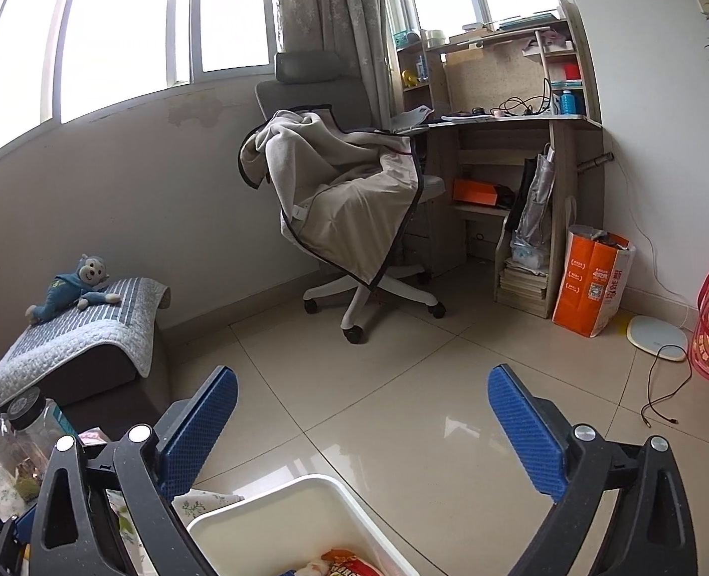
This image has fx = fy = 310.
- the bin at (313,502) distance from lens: 13 inches
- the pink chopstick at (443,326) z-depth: no pink chopstick in this image
